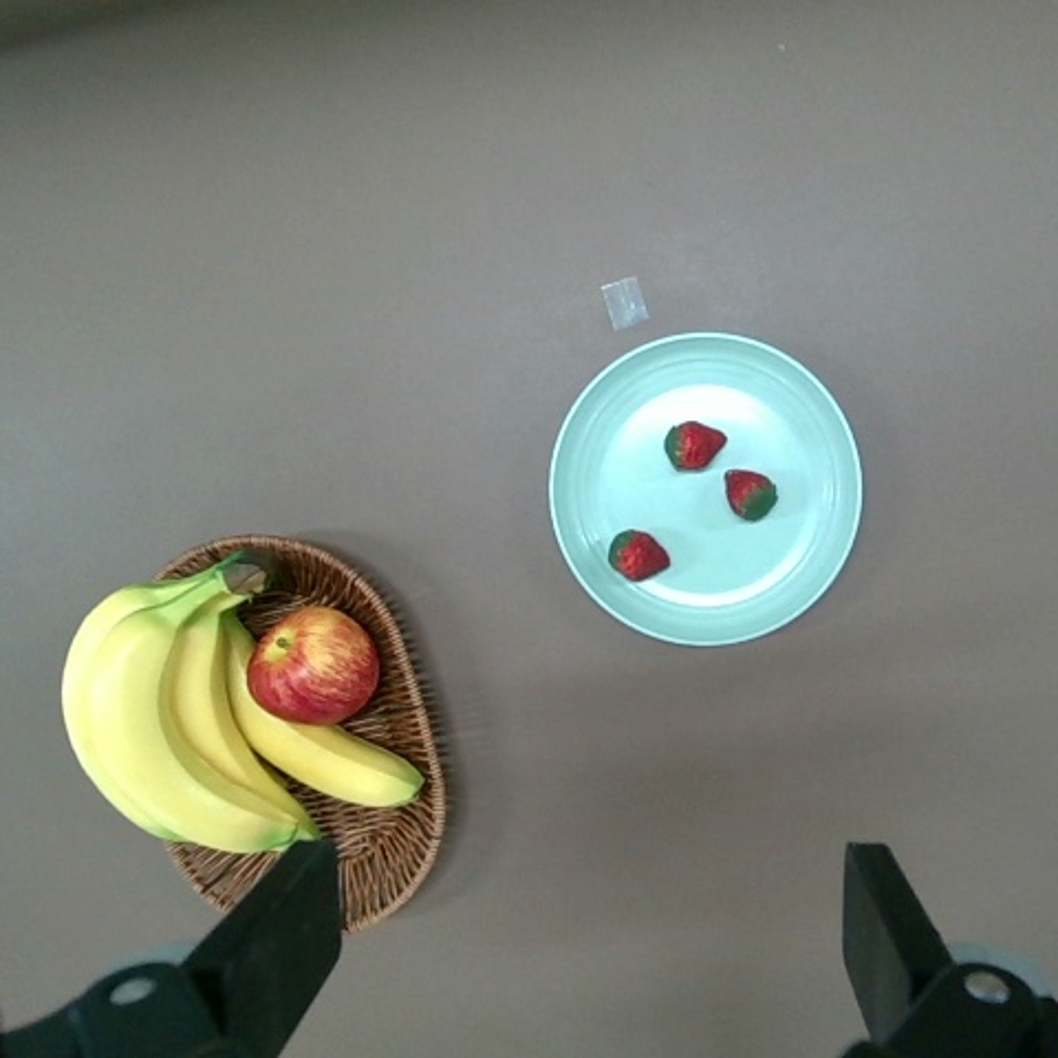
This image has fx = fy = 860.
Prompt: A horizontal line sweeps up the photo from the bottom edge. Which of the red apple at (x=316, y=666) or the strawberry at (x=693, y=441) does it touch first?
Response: the red apple

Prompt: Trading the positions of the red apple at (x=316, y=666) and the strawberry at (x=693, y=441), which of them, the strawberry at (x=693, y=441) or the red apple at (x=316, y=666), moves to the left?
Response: the strawberry

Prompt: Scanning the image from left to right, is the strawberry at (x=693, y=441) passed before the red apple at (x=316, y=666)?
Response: no

